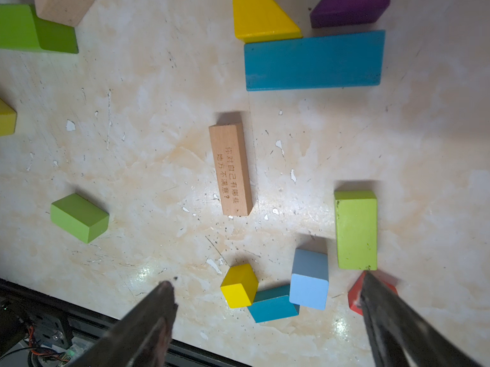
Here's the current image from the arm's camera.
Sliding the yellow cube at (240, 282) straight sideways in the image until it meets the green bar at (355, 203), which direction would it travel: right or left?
right
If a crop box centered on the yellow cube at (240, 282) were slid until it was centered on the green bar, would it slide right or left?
right
